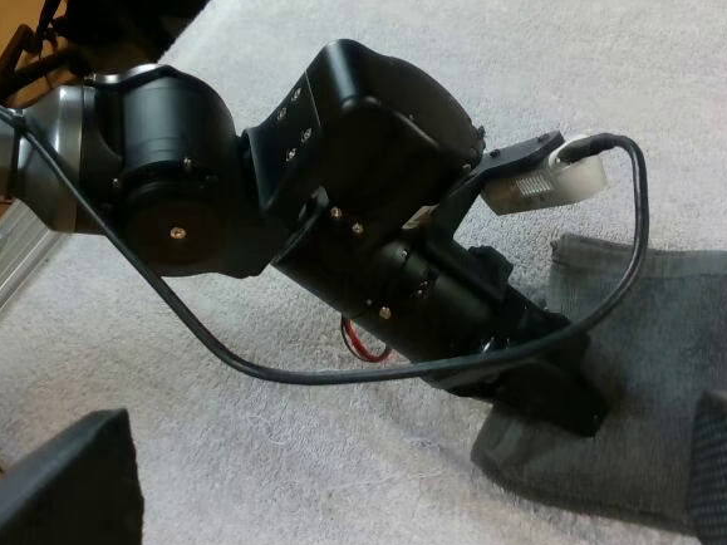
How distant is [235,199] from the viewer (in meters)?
0.300

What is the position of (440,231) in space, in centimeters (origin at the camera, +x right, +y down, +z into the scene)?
(3.3, -1.7, 32.6)

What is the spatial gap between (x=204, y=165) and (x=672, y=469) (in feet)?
0.869

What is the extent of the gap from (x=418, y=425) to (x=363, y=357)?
6.2 cm

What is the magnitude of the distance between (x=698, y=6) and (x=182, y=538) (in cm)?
48.8

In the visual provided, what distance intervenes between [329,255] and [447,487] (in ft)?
0.564

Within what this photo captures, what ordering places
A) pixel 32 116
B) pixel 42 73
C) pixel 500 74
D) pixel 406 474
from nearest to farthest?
pixel 32 116, pixel 406 474, pixel 500 74, pixel 42 73

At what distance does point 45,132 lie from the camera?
11.59 inches

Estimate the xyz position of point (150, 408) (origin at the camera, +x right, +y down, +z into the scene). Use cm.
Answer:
(-15.0, 9.6, 53.8)

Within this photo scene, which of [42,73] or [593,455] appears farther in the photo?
[42,73]

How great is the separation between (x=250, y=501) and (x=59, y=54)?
6.847ft

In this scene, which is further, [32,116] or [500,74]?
[500,74]

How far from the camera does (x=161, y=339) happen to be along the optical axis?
571 millimetres

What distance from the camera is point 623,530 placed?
1.216 feet

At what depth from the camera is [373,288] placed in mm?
330

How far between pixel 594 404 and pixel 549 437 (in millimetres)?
39

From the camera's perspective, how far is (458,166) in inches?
11.37

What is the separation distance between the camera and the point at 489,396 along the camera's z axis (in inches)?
14.71

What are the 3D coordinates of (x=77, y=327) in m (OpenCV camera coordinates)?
(-0.229, 0.044, 0.616)

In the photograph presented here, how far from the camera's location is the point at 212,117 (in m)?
0.310

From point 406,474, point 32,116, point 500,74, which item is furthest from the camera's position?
point 500,74

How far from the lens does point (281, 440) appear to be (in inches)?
18.87

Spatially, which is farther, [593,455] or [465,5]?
[465,5]
